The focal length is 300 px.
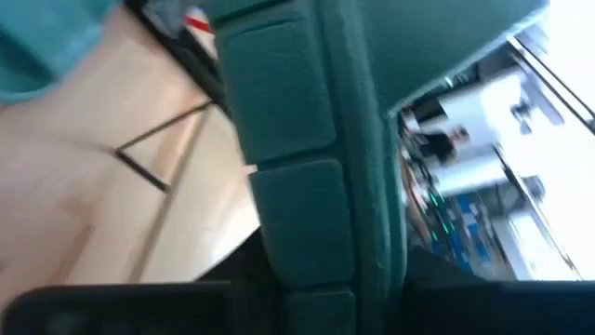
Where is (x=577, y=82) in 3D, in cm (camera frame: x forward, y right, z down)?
(283.5, 265.3, -78.3)

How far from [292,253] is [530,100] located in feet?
15.244

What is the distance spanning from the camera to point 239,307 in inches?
1.45

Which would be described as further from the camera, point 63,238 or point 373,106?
point 63,238

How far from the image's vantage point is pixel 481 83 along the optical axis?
151.56 inches

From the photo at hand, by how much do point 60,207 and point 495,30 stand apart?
1.155 ft

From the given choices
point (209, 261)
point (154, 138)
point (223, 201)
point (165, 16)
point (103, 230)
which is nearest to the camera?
point (209, 261)

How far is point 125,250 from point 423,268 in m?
0.345

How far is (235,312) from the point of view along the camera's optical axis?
0.119 feet

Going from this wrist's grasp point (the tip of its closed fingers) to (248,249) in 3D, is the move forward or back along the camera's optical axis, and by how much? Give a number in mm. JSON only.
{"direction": "back", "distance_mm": 37}

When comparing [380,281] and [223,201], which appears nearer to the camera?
[380,281]

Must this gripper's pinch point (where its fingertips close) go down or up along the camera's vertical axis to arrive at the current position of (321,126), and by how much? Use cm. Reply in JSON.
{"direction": "up", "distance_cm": 2.6}

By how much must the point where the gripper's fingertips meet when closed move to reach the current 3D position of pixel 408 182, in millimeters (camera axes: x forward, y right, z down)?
(3174, 1204, 168)

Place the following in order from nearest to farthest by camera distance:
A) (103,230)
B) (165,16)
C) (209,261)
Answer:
(209,261) → (103,230) → (165,16)

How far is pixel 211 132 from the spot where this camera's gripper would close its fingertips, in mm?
196

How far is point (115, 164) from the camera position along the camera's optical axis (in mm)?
349

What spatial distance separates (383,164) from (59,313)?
55 mm

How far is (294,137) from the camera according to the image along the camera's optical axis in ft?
0.195

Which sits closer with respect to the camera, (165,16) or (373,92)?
(373,92)

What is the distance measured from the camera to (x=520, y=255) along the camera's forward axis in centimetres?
375.9

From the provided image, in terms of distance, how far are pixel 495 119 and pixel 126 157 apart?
14.485 ft

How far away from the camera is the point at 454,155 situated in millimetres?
3889

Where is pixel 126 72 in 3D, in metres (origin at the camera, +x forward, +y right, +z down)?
(0.406, -0.228, -0.126)

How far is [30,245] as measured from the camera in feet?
0.840

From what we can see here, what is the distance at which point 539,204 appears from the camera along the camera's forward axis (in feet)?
12.045

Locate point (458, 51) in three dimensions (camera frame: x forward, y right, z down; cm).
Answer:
(6.5, 3.5, -2.5)

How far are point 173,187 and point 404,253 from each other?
19.7cm
